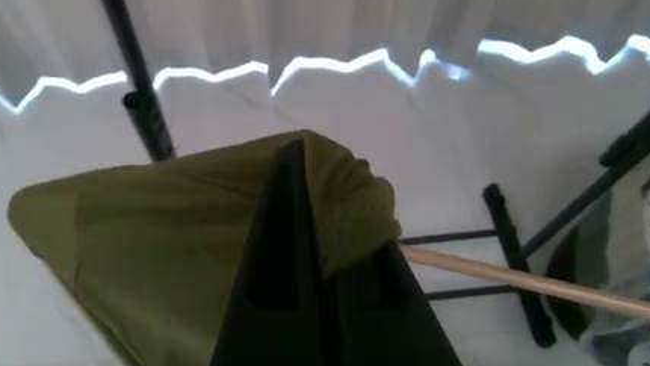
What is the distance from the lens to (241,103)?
144.1 cm

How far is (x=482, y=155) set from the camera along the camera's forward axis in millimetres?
1410

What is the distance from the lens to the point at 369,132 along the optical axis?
1421 millimetres

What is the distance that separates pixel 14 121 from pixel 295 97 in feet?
2.77

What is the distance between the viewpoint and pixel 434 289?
3.963ft

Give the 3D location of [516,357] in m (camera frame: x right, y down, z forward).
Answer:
(0.419, 0.387, 1.151)

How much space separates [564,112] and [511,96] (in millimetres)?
150

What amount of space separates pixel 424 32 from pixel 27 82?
3.850 feet

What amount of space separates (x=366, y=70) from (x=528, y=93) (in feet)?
1.56

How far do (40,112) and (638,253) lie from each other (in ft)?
4.87

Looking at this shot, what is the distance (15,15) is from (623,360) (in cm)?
149.8

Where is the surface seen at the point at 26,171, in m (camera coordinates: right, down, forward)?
(-0.838, -0.031, 1.285)

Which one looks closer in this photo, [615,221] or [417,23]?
[615,221]

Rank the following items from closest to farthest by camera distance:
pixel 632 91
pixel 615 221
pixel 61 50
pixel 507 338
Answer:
pixel 615 221, pixel 507 338, pixel 61 50, pixel 632 91

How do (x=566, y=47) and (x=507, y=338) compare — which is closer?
(x=507, y=338)

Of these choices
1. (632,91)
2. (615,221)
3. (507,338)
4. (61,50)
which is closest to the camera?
(615,221)

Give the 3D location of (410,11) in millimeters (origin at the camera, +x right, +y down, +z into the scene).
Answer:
(228, -463, 1345)

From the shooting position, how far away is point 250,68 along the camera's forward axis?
147.8 cm

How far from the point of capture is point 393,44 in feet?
4.80

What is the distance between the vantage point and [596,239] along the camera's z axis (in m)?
1.01

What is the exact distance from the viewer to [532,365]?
3.755 ft

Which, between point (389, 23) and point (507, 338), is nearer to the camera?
point (507, 338)

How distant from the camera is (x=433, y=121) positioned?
1.45m
